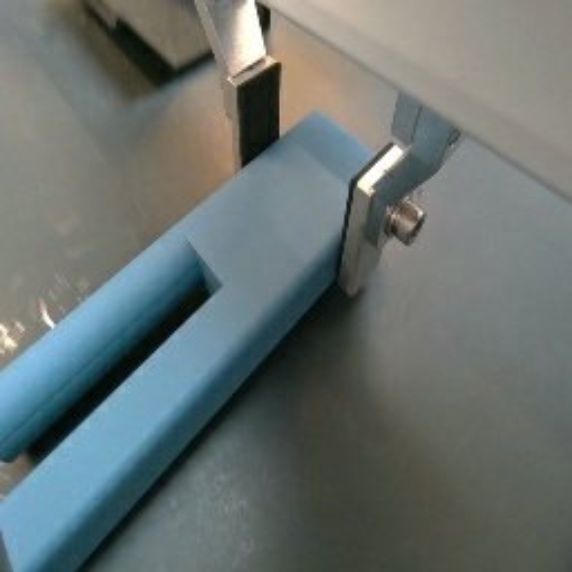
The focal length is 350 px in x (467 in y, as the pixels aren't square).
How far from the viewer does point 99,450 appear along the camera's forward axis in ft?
0.305

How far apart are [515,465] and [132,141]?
203 mm

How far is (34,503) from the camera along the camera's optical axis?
0.289ft

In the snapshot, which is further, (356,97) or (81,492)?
(356,97)

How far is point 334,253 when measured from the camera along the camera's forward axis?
0.122 meters

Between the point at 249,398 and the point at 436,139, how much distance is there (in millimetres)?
87

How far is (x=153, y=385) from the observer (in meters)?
0.100

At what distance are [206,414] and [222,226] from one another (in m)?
0.048

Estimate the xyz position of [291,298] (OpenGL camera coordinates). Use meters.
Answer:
(0.004, -0.002, -0.114)

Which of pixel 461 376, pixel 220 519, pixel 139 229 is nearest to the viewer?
pixel 220 519

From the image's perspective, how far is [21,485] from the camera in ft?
0.295

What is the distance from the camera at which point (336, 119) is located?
20.1 centimetres

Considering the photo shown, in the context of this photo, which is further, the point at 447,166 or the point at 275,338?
the point at 447,166

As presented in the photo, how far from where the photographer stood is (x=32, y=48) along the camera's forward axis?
0.223m

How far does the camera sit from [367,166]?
10.5cm

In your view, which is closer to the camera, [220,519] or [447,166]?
[220,519]

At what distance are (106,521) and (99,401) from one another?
0.038 m

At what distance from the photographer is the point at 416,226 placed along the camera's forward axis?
10.6 cm

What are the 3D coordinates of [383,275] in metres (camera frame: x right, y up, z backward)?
(0.046, 0.004, -0.153)

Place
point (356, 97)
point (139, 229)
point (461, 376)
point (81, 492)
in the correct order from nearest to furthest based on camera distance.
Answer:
point (81, 492), point (461, 376), point (139, 229), point (356, 97)

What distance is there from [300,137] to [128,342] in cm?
8.9

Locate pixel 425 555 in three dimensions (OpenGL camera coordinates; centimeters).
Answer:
(4.5, -6.2, -10.7)

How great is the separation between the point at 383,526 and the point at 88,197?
164 mm
